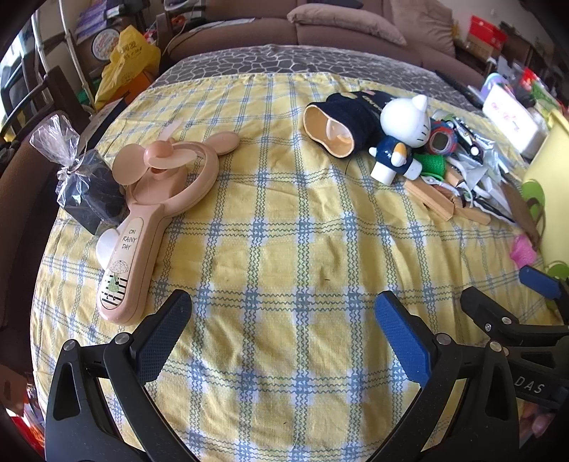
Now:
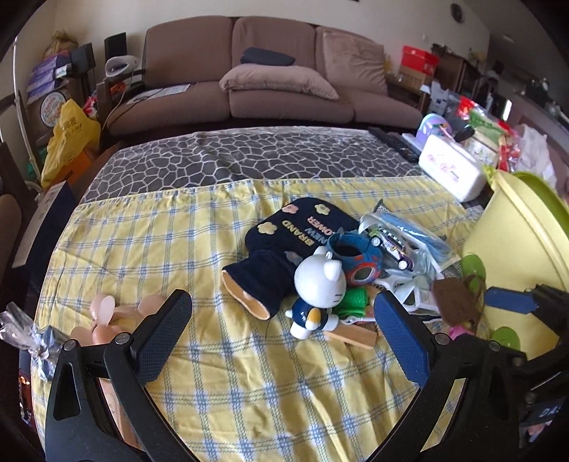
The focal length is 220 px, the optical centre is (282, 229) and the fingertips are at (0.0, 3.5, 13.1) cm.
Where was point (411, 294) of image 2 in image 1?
[483, 181]
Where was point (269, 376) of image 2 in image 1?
[349, 206]
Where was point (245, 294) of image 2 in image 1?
[331, 123]
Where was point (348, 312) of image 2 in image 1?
[427, 173]
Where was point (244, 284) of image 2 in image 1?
[331, 112]
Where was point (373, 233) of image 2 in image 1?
[447, 118]
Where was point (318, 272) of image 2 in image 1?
[408, 103]
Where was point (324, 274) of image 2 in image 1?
[412, 104]
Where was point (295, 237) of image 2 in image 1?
[374, 107]
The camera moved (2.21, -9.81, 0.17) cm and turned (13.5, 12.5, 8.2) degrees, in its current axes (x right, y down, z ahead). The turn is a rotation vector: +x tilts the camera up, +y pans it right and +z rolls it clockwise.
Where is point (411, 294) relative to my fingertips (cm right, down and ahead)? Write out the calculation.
Match in image 1: (483, 181)
Lens distortion: too large to triangulate
Depth by eye ≈ 18.6 cm
Right of the camera ≈ 12.9 cm
Down from the camera ≈ 6.6 cm
Offset = (right, down, depth) - fingertips = (12.9, 6.6, 18.6) - (0.0, 3.5, 13.1) = (12.9, 3.1, 5.5) cm
Between the fingers? no
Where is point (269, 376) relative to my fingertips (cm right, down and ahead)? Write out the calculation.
Match in image 1: (349, 206)
Lens distortion: too large to triangulate
Depth by eye ≈ 14.2 cm
Right of the camera ≈ -1.0 cm
Down from the camera ≈ 11.4 cm
Offset = (right, down, depth) - fingertips = (-1.0, 11.4, 14.2) - (0.0, 3.5, 13.1) = (-1.0, 7.9, 1.1) cm
Between the fingers? no
